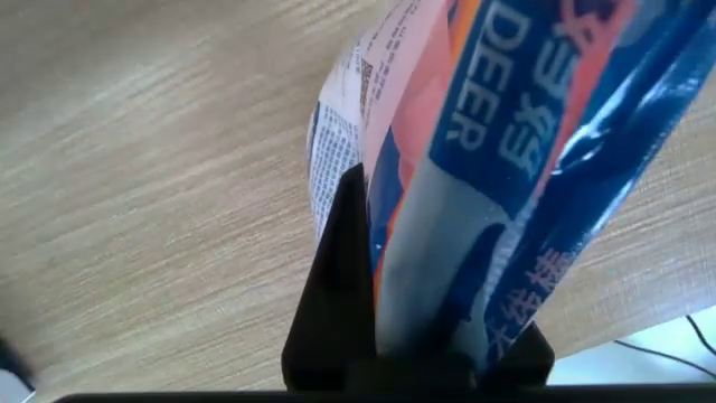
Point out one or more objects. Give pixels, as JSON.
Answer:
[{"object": "pouch", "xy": [503, 167]}]

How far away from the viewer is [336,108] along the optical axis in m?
0.14
